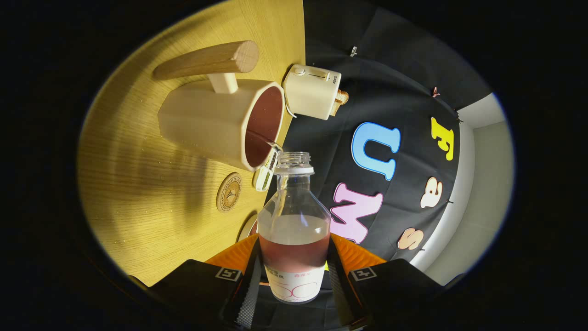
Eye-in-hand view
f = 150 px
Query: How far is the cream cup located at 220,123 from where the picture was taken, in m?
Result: 0.081 m
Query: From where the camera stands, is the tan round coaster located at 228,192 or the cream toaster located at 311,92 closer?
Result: The tan round coaster
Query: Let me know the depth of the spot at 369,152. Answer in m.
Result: 0.720 m
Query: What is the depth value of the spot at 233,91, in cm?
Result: 8.1 cm
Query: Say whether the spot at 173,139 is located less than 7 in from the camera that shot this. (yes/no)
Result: Yes
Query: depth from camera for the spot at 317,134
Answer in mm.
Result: 720 mm
